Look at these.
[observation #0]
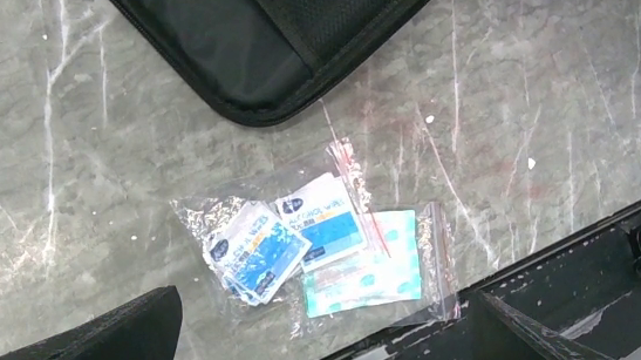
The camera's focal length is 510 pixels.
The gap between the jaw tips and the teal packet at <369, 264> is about 21 cm.
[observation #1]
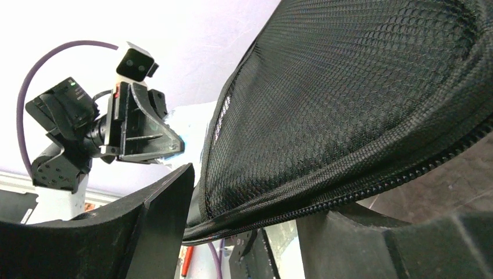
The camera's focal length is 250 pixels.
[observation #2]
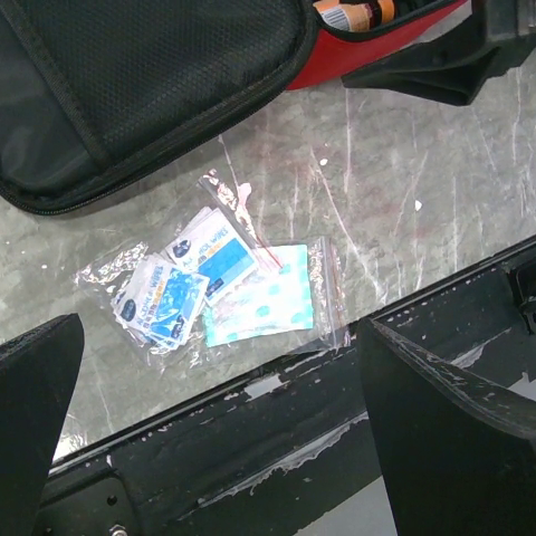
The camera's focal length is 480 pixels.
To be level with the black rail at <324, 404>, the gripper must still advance 8 cm.
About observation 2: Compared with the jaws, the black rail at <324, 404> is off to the right.
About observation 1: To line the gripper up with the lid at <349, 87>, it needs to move 4 cm right.
